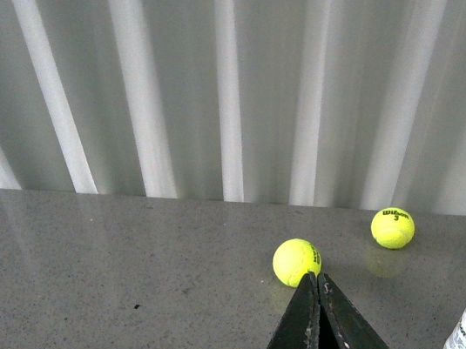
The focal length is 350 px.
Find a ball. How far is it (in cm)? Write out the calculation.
Position in the image: (392, 222)
Edges: (371, 228), (414, 228)
Size in pixels = 414 - 371 = 43 px
True size ≈ 6.7 cm
Depth = focal length × true size / size in pixels = 350 × 6.7 / 43 = 54.5 cm
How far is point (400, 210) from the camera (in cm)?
57.6
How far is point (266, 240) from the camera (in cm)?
58.8
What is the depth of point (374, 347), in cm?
7.0
